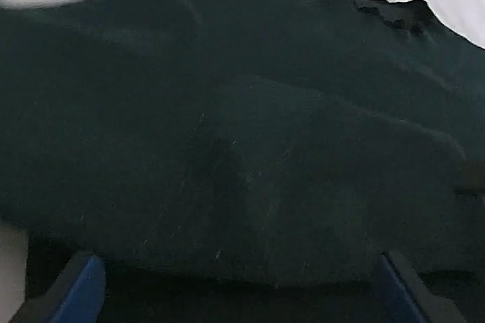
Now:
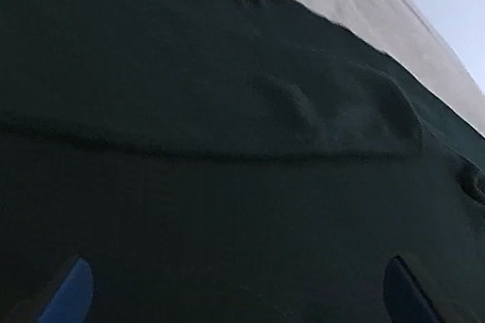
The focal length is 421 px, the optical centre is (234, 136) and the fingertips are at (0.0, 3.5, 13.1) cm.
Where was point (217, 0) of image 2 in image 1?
[387, 40]
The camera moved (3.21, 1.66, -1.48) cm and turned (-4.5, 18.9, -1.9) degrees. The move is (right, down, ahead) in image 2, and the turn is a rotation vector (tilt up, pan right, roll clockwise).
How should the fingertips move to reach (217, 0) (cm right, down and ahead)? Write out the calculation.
Same point in image 1: (387, 40)
Lens distortion: too large to triangulate
Depth ≈ 34.4 cm
Right of the camera ≈ -1.5 cm
Down from the camera ≈ -11.5 cm
Offset = (right, down, depth) − fingertips = (-1.5, -11.5, 34.4) − (0.0, 3.5, 13.1) = (-1.5, -15.0, 21.3) cm
Between the fingers? no
